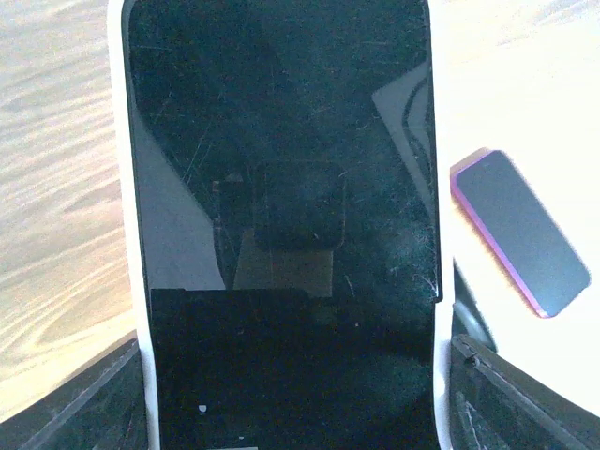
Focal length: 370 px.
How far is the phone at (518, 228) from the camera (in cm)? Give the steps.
Real size: about 14.8 cm
Edges: (471, 161), (569, 302)
Size in the image = sqrt((569 - 471)^2 + (302 - 161)^2) = 172 px
Depth = focal length * real size / size in the image = 370 * 14.8 / 172 = 31.8 cm
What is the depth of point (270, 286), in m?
0.086
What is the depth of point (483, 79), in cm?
37.3
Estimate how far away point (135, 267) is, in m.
0.083
